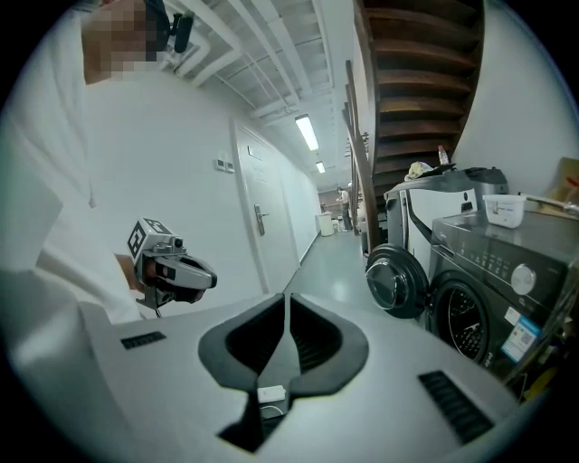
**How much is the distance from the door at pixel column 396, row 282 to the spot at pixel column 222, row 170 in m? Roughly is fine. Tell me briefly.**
Looks like 1.4 m.

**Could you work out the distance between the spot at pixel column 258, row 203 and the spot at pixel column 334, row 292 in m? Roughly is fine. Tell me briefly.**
I get 1.4 m.

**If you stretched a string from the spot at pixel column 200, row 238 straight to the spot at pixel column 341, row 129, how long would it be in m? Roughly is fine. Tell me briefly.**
Roughly 3.2 m.

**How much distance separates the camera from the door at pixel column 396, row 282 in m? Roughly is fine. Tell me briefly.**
Close to 0.6 m.

